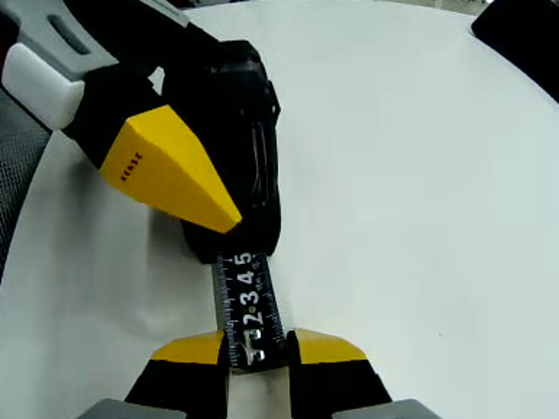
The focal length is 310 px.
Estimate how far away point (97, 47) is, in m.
0.091
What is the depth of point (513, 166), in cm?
17.5
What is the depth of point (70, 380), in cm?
10.7
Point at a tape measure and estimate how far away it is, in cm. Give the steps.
Position in the image: (242, 280)
Opposite edges: (223, 316), (276, 305)
Apparent span = √((276 - 223)² + (316 - 305)²) = 54 px
True span ≈ 2.2 cm
Distance = focal length · true span / apparent span = 310 · 2.2 / 54 = 12.6 cm
